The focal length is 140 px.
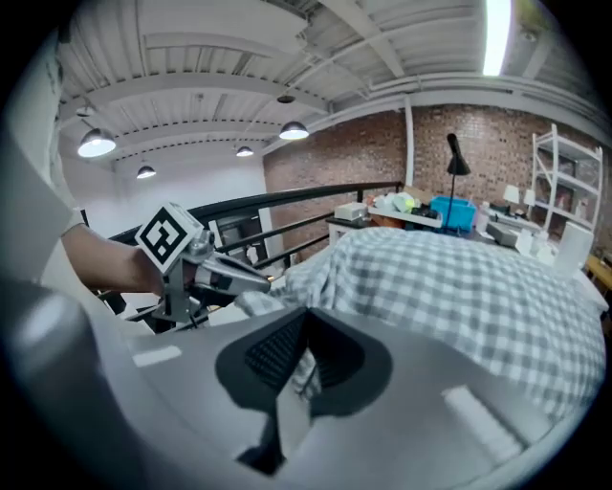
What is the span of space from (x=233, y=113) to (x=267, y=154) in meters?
2.967

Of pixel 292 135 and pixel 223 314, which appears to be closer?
pixel 223 314

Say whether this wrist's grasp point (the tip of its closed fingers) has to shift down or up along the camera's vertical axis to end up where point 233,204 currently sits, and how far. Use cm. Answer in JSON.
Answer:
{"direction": "up", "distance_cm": 22.0}

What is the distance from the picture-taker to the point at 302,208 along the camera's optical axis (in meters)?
4.877

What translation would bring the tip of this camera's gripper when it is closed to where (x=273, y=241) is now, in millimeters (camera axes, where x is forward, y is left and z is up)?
(6203, 1490, -85)

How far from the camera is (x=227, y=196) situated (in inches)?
209.32

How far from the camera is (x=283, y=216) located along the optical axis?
598.6cm

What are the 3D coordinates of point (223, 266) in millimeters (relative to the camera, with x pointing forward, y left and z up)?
(174, 112, -37)

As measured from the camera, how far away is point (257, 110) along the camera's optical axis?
9.395ft

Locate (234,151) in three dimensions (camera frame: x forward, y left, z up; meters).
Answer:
(4.927, 2.924, 3.485)

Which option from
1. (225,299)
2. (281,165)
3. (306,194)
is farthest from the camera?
(281,165)

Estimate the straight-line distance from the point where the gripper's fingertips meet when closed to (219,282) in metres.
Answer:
0.122

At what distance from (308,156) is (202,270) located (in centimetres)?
455.1

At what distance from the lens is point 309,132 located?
3.570m

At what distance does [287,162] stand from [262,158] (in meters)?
1.914

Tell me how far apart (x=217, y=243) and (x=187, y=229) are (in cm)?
678.2

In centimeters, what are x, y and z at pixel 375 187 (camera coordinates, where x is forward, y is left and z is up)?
(162.8, -83.2, 63.2)

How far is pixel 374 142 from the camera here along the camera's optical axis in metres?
2.465

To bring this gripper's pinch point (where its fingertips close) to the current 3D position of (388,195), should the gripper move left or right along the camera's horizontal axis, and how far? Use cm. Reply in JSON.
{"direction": "right", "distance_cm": 46.3}

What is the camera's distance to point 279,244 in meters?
6.423

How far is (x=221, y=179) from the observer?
194.70 inches

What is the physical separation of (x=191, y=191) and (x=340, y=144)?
521.9 centimetres

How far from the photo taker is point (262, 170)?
238.44 inches

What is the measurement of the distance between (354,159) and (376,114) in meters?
1.071

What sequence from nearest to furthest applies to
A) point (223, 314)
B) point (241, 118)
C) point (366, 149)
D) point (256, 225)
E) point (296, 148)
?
point (223, 314) < point (366, 149) < point (241, 118) < point (296, 148) < point (256, 225)

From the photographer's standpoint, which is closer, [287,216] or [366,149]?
[366,149]

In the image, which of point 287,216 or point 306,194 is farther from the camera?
point 287,216
